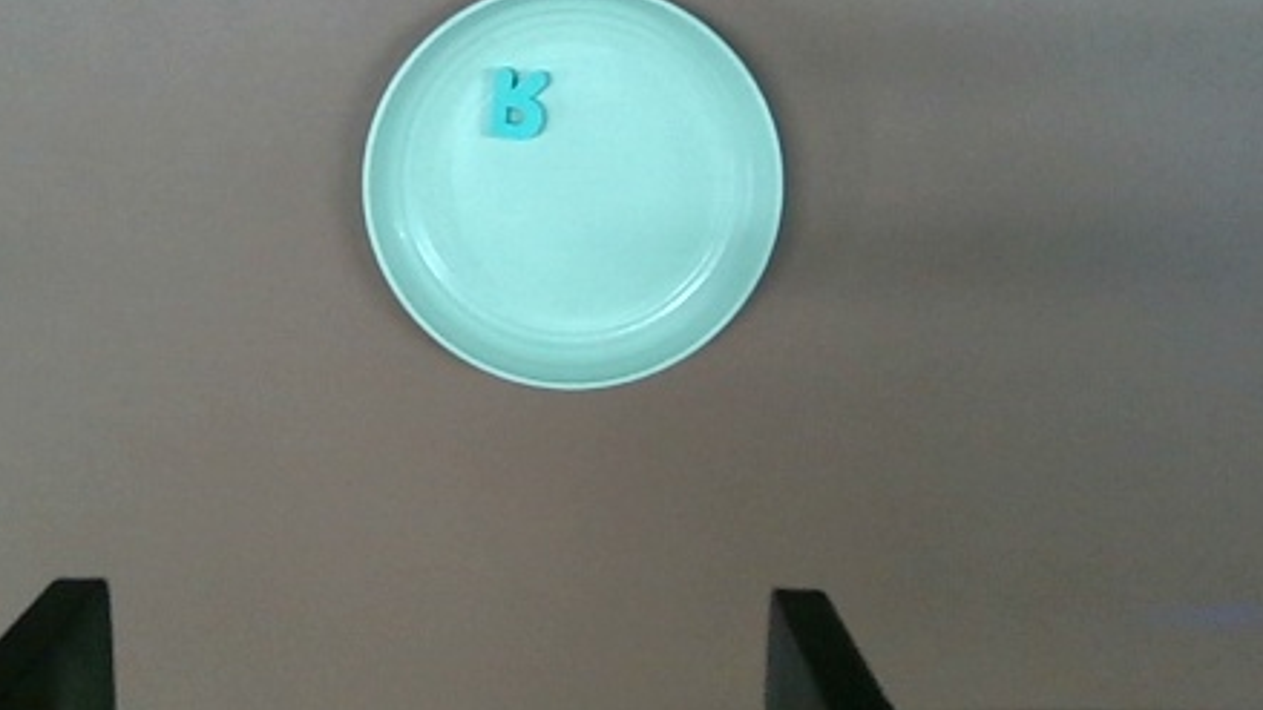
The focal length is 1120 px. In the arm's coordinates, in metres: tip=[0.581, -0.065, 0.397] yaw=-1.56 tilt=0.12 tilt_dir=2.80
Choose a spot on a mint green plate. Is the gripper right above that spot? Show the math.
Mint green plate: at (571, 159)
Spot straight below the gripper: (525, 185)
Offset right in the image ≈ 0.023 m
Offset up in the image ≈ 0.013 m
Image right, in the arm's axes = (cos(yaw), sin(yaw)) = (cos(-1.56), sin(-1.56)) = (0.011, -1.000)
Image up, in the arm's axes = (-sin(yaw), cos(yaw)) = (1.000, 0.011)
Move = offset right · image right + offset up · image up = 0.023 · (0.011, -1.000) + 0.013 · (1.000, 0.011) = (0.013, -0.023) m
New position = tip + move = (0.581, -0.065) + (0.013, -0.023) = (0.594, -0.088) m
Length of the move = √(0.013² + (-0.023)²) = 0.026 m
Lined up (within 0.02 m)? 0.026 ≥ 0.02, so no
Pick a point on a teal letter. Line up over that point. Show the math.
Teal letter: at (519, 116)
Spot straight below the gripper: (525, 185)
Offset right in the image ≈ -0.003 m
Offset up in the image ≈ 0.035 m
Image right, in the arm's axes = (cos(yaw), sin(yaw)) = (cos(-1.56), sin(-1.56)) = (0.011, -1.000)
Image up, in the arm's axes = (-sin(yaw), cos(yaw)) = (1.000, 0.011)
Move = offset right · image right + offset up · image up = -0.003 · (0.011, -1.000) + 0.035 · (1.000, 0.011) = (0.035, 0.003) m
New position = tip + move = (0.581, -0.065) + (0.035, 0.003) = (0.616, -0.062) m
Length of the move = √(0.035² + 0.003²) = 0.035 m
Lined up before the move (within 0.02 m)? 0.035 ≥ 0.02, so no
